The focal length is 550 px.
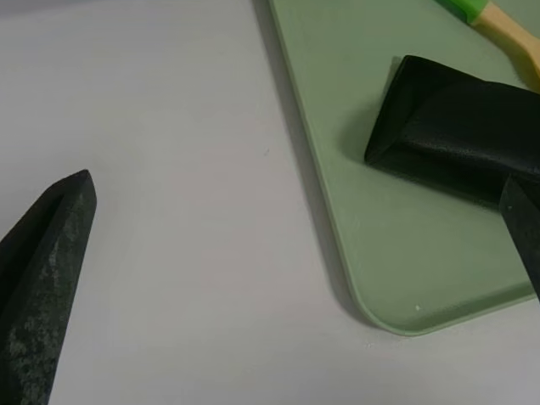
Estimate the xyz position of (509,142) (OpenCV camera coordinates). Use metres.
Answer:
(0.127, -0.032, 0.294)

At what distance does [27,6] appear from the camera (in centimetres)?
29.1

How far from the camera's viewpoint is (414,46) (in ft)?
1.096

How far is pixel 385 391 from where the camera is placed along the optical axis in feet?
0.981

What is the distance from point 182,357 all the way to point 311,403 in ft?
0.240

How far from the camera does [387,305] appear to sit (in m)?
0.305

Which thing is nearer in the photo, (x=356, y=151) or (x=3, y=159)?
(x=3, y=159)

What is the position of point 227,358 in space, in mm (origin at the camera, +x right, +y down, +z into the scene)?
(-23, 82, 284)

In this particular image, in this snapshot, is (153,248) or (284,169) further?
(284,169)

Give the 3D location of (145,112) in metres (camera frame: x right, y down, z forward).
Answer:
(-0.068, -0.049, 0.296)

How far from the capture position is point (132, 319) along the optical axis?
0.277 m

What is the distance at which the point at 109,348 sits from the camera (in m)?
0.273

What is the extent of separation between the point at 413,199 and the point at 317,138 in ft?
0.215

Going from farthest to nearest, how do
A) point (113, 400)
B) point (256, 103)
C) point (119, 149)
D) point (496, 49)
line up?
point (496, 49), point (256, 103), point (119, 149), point (113, 400)

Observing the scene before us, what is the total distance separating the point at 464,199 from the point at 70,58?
0.236 m

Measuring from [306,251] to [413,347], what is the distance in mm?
81

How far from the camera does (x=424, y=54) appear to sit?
33.5 centimetres

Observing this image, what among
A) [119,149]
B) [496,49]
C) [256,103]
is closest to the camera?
[119,149]

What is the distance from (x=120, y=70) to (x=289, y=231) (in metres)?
0.127

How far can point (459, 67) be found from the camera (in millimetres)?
338

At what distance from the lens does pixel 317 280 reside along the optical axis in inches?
11.84

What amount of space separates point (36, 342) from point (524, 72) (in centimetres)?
34.1

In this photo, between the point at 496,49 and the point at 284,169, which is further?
the point at 496,49
